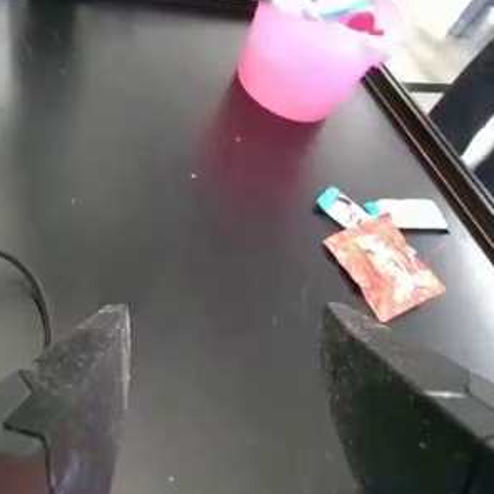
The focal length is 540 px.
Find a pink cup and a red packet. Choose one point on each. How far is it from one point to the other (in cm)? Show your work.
Pink cup: at (306, 60), depth ≈ 50.4 cm
Red packet: at (399, 284), depth ≈ 45.0 cm
Difference in the image plane ≈ 21.4 cm
Depth difference = 50.4 − 45.0 = 5.4 cm
Straight-line distance = √(difference in the image plane² + depth difference²) = √(21.4² + 5.4²) = 22.1 cm
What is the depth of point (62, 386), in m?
0.070
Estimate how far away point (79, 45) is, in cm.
52.7
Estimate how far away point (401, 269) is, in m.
0.457
